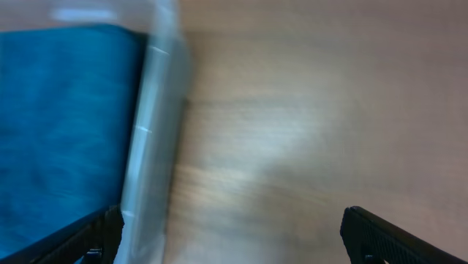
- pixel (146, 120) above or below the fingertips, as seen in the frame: above
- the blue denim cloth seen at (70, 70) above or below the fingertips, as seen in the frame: above
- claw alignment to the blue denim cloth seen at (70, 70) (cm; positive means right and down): -17.0, -2.6
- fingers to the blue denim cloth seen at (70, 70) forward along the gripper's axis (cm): 17.6
